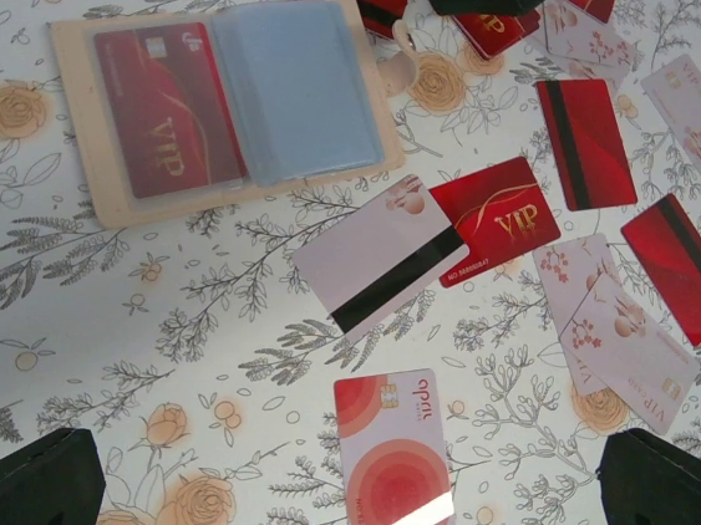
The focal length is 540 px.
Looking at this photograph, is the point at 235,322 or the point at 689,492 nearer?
the point at 689,492

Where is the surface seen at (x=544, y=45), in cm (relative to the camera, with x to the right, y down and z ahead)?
(12.4, -13.9, 34.4)

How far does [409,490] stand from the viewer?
0.263 metres

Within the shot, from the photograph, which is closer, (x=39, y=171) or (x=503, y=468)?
(x=39, y=171)

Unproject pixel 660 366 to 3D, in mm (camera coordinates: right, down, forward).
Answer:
(183, 61, 319)

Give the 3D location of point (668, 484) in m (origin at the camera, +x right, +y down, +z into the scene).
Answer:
(0.045, 0.031, 0.075)

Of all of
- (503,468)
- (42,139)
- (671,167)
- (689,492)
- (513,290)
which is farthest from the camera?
(671,167)

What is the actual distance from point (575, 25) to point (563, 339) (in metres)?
0.207

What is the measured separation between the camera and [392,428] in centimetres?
26.7

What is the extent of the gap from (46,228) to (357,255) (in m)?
0.147

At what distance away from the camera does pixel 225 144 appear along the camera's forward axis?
0.264 metres

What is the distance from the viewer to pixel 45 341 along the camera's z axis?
9.12 inches

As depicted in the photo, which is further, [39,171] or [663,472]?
[39,171]

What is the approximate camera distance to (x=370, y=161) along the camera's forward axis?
0.285m

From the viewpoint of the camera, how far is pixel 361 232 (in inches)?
11.14

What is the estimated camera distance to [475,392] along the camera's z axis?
28.3 cm

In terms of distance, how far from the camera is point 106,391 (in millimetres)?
234

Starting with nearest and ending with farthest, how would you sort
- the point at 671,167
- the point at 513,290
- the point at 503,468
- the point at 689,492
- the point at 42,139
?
the point at 689,492
the point at 42,139
the point at 503,468
the point at 513,290
the point at 671,167

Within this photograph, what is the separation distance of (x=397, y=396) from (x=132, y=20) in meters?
0.231

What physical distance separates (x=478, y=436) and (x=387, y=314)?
0.079 meters

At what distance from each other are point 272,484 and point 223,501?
23 millimetres

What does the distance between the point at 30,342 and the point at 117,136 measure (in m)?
0.101

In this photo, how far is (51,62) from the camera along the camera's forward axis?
25.6cm
